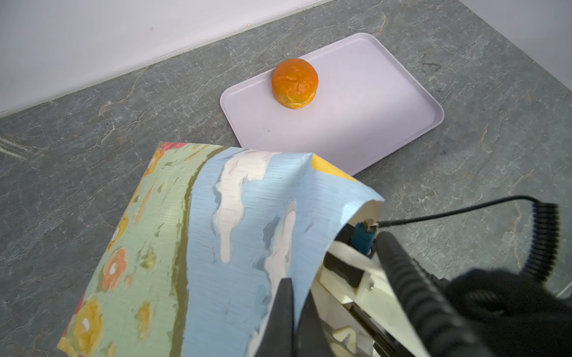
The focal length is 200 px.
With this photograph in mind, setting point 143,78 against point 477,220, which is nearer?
point 477,220

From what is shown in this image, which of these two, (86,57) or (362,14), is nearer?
(86,57)

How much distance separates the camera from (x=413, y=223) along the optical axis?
12.97 inches

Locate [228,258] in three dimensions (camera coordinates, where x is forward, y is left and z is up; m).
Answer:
(0.163, 0.050, -0.063)

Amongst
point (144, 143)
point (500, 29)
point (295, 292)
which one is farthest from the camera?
point (500, 29)

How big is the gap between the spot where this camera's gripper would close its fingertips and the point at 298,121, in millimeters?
334

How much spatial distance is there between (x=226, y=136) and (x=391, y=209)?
1.048ft

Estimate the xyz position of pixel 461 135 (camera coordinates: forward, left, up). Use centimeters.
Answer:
(39.0, -33.4, 7.3)

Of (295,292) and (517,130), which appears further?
(517,130)

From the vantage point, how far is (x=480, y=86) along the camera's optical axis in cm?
43.4

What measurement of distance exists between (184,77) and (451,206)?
56.7 cm

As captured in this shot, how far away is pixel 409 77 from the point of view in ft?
1.402

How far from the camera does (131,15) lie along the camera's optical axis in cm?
39.8

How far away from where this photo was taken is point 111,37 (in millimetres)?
407

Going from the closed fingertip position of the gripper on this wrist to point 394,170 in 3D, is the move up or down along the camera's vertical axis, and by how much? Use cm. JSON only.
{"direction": "up", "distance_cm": 6.0}

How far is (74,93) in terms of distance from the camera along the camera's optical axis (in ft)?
1.364

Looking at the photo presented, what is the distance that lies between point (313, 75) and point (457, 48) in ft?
1.239

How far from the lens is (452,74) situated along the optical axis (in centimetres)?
44.5

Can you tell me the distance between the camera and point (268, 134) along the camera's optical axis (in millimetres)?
382

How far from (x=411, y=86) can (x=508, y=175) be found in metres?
0.232

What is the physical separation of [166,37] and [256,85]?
0.784 feet

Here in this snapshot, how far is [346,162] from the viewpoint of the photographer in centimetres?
36.4

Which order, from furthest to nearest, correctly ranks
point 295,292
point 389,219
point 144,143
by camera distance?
point 144,143, point 389,219, point 295,292

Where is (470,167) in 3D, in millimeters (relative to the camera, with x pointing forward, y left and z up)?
(365, -329, 14)

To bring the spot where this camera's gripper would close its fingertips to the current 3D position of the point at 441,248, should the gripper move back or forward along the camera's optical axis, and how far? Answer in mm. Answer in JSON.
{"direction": "forward", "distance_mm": 222}

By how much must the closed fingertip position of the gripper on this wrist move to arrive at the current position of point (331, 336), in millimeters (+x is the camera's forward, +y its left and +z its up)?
(65, -34, -68)

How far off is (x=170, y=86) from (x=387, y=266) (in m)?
0.501
